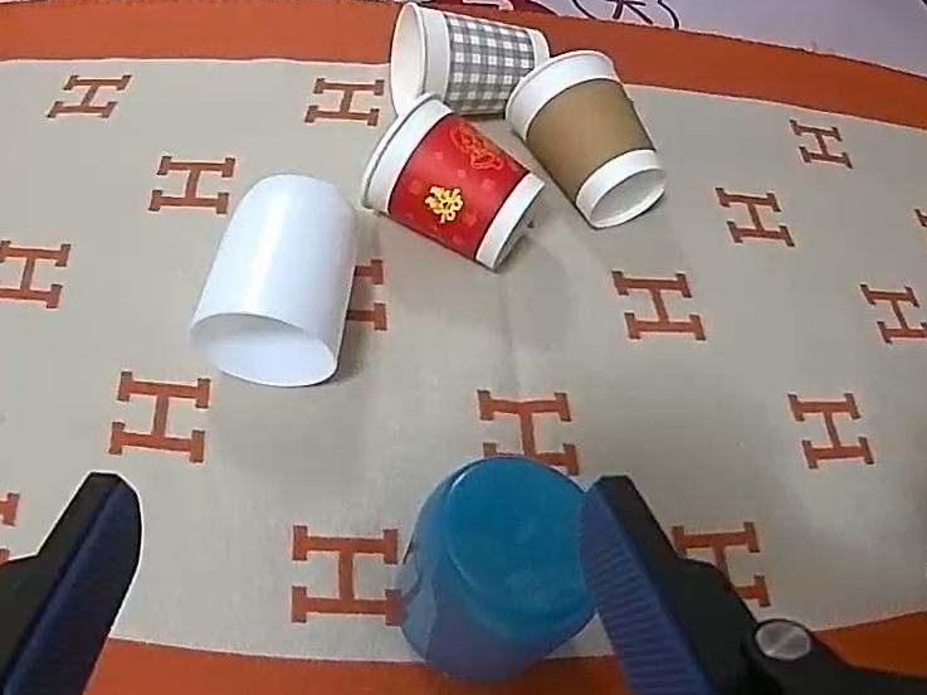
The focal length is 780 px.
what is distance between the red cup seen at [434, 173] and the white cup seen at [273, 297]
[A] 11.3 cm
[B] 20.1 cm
A
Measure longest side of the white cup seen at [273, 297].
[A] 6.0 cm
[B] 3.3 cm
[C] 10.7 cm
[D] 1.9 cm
C
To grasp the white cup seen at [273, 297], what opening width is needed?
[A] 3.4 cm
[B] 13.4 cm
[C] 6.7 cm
C
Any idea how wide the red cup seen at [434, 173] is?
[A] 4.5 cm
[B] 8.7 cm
B
